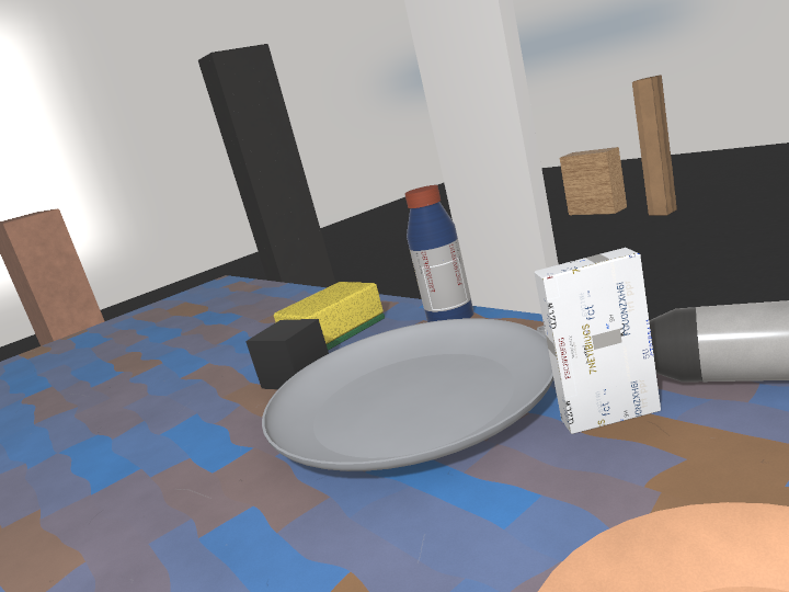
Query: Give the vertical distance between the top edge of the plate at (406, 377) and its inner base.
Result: 1.7 cm
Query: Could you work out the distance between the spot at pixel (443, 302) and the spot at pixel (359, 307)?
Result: 9.0 cm
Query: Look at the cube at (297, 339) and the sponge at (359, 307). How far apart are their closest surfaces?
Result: 1.9 cm
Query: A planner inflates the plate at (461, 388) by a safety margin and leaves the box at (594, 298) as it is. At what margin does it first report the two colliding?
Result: 0.8 cm
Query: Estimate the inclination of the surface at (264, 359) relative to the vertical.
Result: 0 deg
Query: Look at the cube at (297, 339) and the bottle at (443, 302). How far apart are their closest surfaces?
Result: 10.0 cm
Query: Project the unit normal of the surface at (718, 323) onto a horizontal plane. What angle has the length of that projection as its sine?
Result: 35 deg
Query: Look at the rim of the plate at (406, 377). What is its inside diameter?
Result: 20.3 cm
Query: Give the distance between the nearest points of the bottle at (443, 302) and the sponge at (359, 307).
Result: 5.3 cm
